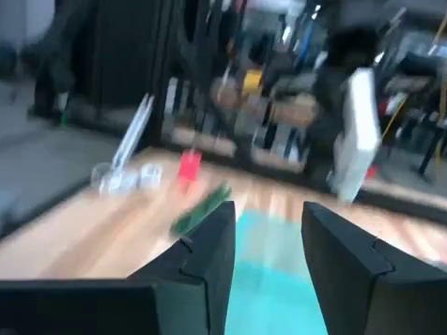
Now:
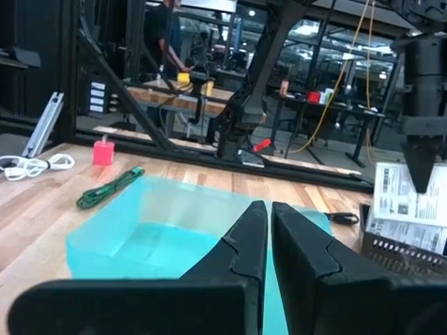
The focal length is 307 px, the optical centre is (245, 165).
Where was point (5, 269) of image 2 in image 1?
hidden
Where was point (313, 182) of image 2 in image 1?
[408, 213]
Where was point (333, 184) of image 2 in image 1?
[433, 219]
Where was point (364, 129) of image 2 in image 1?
[435, 141]
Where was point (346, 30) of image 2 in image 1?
[422, 30]
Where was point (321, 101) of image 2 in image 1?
[389, 108]
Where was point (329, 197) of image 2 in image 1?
[434, 237]
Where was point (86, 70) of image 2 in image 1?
[177, 75]
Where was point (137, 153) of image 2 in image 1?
[221, 164]
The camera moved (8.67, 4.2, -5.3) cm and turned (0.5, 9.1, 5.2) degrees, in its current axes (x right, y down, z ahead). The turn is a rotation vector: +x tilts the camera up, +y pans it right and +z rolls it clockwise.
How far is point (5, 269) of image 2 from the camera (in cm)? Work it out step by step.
Match in image 1: hidden, so can't triangulate
Depth by eye ≈ 29.8 cm
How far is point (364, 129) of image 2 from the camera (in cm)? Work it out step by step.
Match in image 1: (435, 141)
Lens distortion: small
Without the rotation = (435, 141) rotated by (-0.5, -9.1, -5.2) degrees = (371, 132)
Shift in x = 371 - 364 = 7 px, too small to triangulate
Depth by eye ≈ 453.4 cm
